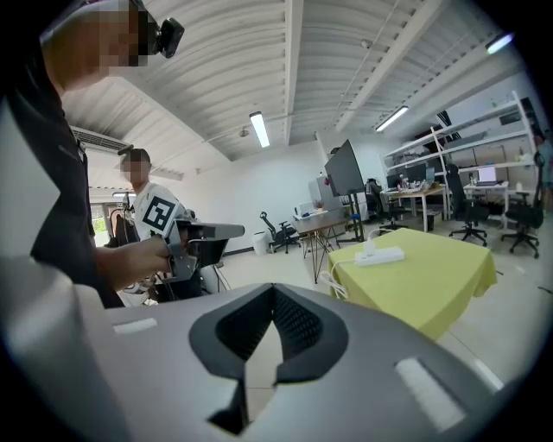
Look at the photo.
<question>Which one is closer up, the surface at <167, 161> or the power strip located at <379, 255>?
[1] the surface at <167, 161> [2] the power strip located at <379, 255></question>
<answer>[2]</answer>
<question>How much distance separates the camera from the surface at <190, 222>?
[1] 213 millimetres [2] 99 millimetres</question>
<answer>[1]</answer>
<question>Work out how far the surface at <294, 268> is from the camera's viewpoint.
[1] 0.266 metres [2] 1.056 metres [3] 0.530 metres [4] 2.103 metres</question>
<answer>[4]</answer>
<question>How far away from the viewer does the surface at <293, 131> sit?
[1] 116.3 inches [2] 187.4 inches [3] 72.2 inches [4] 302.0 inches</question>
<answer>[1]</answer>
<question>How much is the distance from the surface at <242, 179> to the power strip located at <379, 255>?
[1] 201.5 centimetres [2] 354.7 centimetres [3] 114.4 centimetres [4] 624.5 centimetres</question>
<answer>[2]</answer>
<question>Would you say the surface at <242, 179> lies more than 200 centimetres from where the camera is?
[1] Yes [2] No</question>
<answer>[1]</answer>
